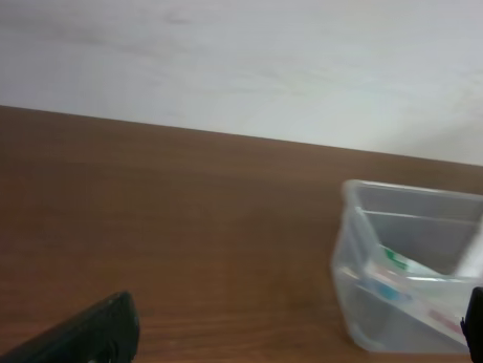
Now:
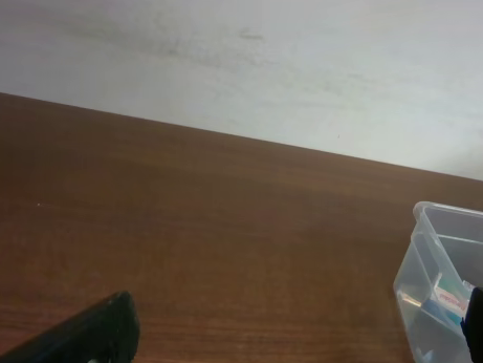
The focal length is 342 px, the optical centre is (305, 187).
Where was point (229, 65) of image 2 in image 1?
[154, 52]
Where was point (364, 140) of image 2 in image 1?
[302, 124]
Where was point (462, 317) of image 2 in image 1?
[386, 288]
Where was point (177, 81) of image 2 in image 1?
[97, 71]
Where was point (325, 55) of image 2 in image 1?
[255, 38]
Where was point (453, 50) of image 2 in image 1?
[382, 31]
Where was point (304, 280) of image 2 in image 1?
[241, 269]
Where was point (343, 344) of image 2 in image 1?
[280, 328]
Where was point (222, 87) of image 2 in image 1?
[149, 76]
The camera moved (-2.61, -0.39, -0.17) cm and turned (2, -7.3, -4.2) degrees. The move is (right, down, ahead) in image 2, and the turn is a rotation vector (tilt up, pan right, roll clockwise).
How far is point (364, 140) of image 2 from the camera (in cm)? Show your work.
In image 1: (302, 124)
Lens distortion: small
Corrected for the turn = (302, 124) rotated by (-2, 7.3, 4.2) degrees = (350, 137)
Parallax in x = 350 - 364 = -14 px
Pixels from centre = 350 - 305 = 45 px
Depth = (focal length * move right - pixels from centre * move ahead) / parallax = (342 * (-2.61) - 45 * (-0.17)) / (-14) = (-892.62 - (-7.65)) / (-14) = -884.97 / (-14) = 63.2 cm
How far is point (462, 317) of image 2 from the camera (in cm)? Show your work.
In image 1: (386, 288)
Lens distortion: small
Corrected for the turn = (386, 288) rotated by (-2, 7.3, 4.2) degrees = (426, 313)
Parallax in x = 426 - 462 = -36 px
Pixels from centre = 426 - 305 = 121 px
Depth = (focal length * move right - pixels from centre * move ahead) / parallax = (342 * (-2.61) - 121 * (-0.17)) / (-36) = (-892.62 - (-20.57)) / (-36) = -872.05 / (-36) = 24.2 cm
